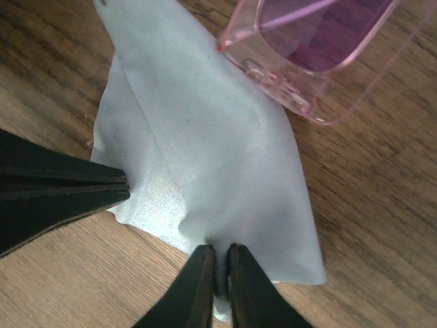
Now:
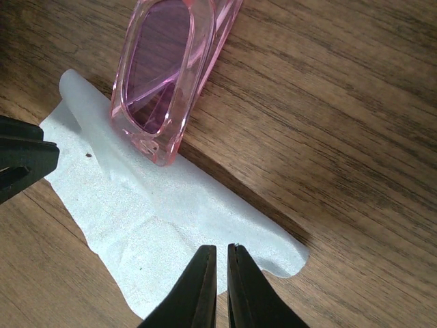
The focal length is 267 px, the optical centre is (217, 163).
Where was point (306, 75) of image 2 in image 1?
out of view
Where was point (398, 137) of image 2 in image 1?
out of view
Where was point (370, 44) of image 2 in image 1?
out of view
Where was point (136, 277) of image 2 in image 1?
hidden
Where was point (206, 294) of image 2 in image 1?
on the gripper
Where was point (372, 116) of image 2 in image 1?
out of view
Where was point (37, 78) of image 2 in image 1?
out of view
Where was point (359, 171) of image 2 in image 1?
out of view
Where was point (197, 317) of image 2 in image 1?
on the gripper
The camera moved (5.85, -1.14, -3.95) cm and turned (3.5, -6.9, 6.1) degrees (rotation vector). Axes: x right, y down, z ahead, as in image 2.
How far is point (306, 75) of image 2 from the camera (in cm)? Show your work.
Match in image 1: out of view, so can't triangulate
Depth ≈ 10.6 cm
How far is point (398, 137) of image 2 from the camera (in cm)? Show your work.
Match in image 1: out of view, so can't triangulate
Depth ≈ 9.9 cm
